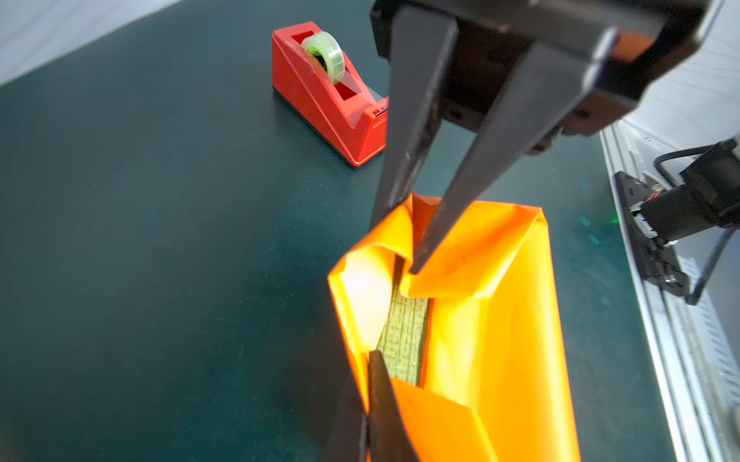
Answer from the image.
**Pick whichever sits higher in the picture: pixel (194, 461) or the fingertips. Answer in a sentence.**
In the picture, the fingertips appear higher than pixel (194, 461).

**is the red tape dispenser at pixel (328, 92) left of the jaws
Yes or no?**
yes

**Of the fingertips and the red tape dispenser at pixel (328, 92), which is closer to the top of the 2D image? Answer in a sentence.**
The red tape dispenser at pixel (328, 92) is closer to the top edge than the fingertips.

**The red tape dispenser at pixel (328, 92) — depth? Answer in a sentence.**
The z-distance from the camera to the red tape dispenser at pixel (328, 92) is 26.6 centimetres.

